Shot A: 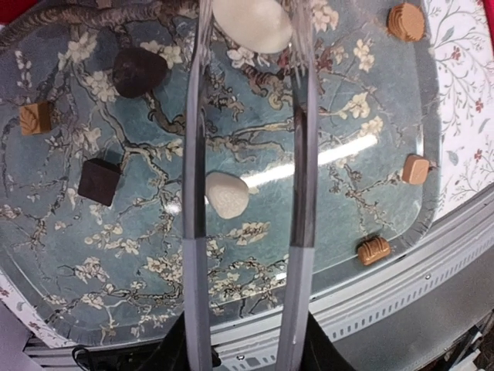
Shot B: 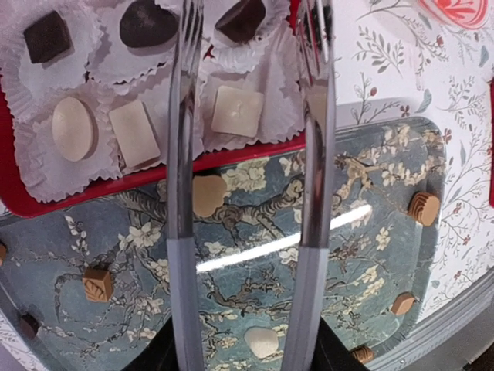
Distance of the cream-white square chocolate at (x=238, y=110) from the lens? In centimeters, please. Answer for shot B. 14.9 cm
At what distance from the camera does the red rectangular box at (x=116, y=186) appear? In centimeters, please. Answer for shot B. 11.8 cm
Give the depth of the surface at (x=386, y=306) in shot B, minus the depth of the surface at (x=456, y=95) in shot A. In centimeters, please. 5.2 cm
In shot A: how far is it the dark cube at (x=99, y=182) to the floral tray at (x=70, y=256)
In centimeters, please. 9.8 cm
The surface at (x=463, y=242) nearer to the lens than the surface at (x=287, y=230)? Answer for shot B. no
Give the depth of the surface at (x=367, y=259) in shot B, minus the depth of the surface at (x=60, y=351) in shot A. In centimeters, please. -4.0 cm
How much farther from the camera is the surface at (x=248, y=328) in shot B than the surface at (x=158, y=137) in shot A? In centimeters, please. 4.6 cm
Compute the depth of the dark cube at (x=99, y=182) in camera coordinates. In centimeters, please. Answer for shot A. 15.7 cm
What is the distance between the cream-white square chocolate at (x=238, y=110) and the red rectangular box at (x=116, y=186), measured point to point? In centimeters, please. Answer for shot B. 7.9 cm
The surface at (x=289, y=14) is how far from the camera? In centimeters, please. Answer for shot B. 12.4 cm
